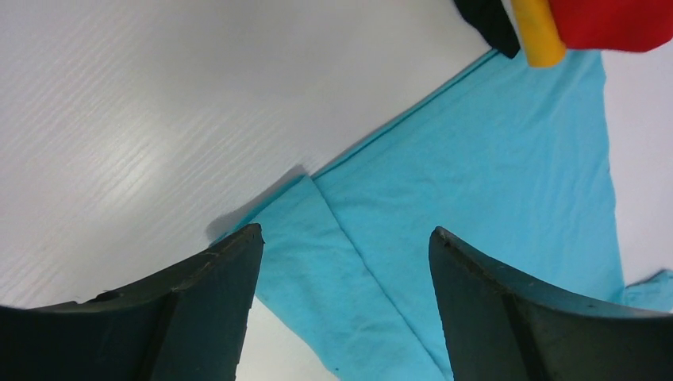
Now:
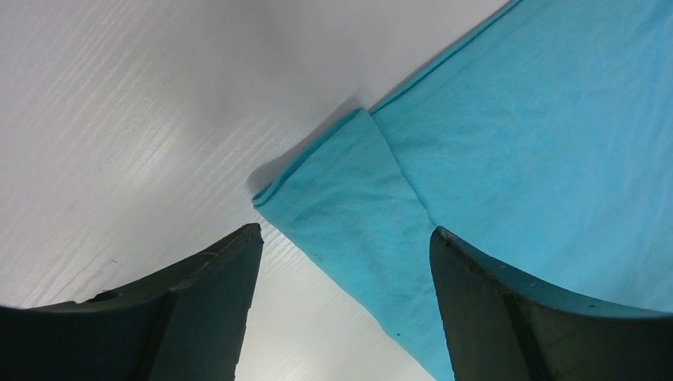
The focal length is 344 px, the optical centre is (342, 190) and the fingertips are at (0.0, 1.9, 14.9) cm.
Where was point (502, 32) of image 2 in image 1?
[422, 119]
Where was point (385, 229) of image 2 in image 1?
[325, 274]
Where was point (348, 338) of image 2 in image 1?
[291, 372]
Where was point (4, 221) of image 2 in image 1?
out of view
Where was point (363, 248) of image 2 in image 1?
[305, 290]
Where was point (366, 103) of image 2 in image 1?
[309, 171]
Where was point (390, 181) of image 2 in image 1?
[330, 233]
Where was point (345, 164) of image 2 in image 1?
[290, 219]
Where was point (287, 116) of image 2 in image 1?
[242, 178]
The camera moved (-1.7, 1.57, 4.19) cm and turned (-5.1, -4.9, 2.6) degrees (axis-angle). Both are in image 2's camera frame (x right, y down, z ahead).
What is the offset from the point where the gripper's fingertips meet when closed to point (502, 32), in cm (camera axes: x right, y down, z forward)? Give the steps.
Match in image 1: (422, 119)
Lens distortion: small
Without the rotation = (422, 119) rotated by (5.1, 4.9, -2.6) degrees = (452, 80)
Parallax in x = 452 - 502 = -50 px
Pixels from centre = 452 - 342 = 110 px
Depth = (focal length × move right - pixels from centre × move ahead) / parallax = (344 × (-1.7) - 110 × 4.19) / (-50) = (-584.8 - 460.9) / (-50) = -1045.7 / (-50) = 20.9 cm
Right of the camera = (x - centre x) × depth / focal length = (502 - 342) × 20.9 / 344 = 9.7 cm
Down from the camera = (y - centre y) × depth / focal length = (32 - 190) × 20.9 / 344 = -9.6 cm
From the fingertips = (right, down, depth) - fingertips = (9.7, -9.6, 20.9) - (0.0, 1.9, 14.9) = (9.7, -11.5, 6.0) cm
Between the fingers? no
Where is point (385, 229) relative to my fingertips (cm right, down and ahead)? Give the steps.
Match in image 1: (325, 274)
Lens distortion: small
Without the rotation = (325, 274) rotated by (5.1, 4.9, -2.6) degrees = (358, 242)
Parallax in x = 358 - 385 = -27 px
Pixels from centre = 358 - 342 = 16 px
Depth = (focal length × move right - pixels from centre × move ahead) / parallax = (344 × (-1.7) - 16 × 4.19) / (-27) = (-584.8 - 67.04) / (-27) = -651.84 / (-27) = 24.1 cm
Right of the camera = (x - centre x) × depth / focal length = (385 - 342) × 24.1 / 344 = 3.0 cm
Down from the camera = (y - centre y) × depth / focal length = (229 - 190) × 24.1 / 344 = 2.7 cm
From the fingertips = (right, down, depth) - fingertips = (3.0, 2.7, 24.1) - (0.0, 1.9, 14.9) = (3.0, 0.8, 9.2) cm
Between the fingers? no
